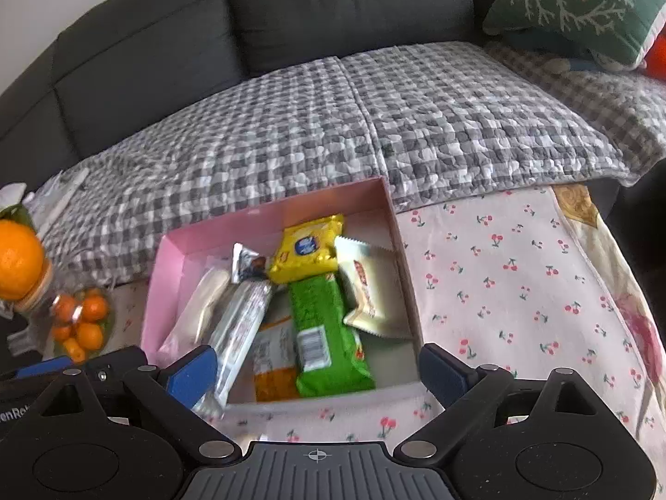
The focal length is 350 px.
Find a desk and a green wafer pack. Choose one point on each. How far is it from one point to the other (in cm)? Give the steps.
Desk: pixel (503, 279), depth ≈ 29.0 cm
Green wafer pack: pixel (325, 334), depth ≈ 24.9 cm
Offset in the image plane ≈ 17.2 cm
Depth offset = 29.0 - 24.9 = 4.1 cm
Total distance = √(offset in the image plane² + depth offset²) = √(17.2² + 4.1²) = 17.7 cm
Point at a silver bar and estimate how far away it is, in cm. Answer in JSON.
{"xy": [243, 315], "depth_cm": 28.6}
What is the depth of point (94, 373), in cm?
13.6
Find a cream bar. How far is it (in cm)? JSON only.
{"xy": [366, 287], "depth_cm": 27.0}
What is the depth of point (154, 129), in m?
0.721
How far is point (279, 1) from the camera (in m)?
0.594
